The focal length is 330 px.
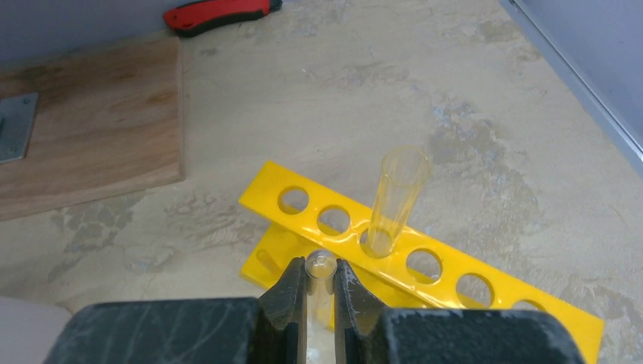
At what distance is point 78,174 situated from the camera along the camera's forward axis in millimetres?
344

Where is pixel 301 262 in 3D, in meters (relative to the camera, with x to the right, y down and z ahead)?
(-0.011, 0.031, 0.135)

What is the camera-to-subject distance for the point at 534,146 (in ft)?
1.113

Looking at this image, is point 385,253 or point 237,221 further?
point 237,221

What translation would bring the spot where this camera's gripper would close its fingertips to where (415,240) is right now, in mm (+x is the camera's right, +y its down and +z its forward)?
(58, -1, 62)

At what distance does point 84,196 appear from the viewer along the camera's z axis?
33.6 cm

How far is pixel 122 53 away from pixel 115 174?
0.625 feet

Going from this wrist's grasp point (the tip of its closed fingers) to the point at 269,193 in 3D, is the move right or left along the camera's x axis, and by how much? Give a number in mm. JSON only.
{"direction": "left", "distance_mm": 38}

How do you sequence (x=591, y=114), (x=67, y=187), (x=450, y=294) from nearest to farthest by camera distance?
1. (x=450, y=294)
2. (x=67, y=187)
3. (x=591, y=114)

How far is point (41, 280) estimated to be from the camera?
30.5 cm

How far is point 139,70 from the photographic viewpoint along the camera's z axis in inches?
16.18

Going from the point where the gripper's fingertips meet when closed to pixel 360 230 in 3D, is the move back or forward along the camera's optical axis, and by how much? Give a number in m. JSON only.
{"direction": "forward", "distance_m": 0.067}

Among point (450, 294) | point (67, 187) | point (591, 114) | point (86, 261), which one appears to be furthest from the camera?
point (591, 114)

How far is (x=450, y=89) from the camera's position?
15.01 inches

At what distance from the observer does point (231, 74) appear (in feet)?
1.364

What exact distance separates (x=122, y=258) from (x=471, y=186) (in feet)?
1.129

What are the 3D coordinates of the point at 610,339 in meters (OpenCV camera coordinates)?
(0.222, 0.120, 0.255)

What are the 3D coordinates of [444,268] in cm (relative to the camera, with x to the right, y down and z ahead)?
(7.1, 5.0, 19.8)

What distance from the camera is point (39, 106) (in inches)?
15.47

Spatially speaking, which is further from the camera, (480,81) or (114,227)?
(480,81)

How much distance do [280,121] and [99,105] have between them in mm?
220

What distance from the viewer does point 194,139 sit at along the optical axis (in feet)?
1.218

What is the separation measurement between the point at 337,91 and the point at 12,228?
0.372 meters

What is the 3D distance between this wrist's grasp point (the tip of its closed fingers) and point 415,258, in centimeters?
16.9

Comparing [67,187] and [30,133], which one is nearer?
[67,187]

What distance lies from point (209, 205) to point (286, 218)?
0.144 metres

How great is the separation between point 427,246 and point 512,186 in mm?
170
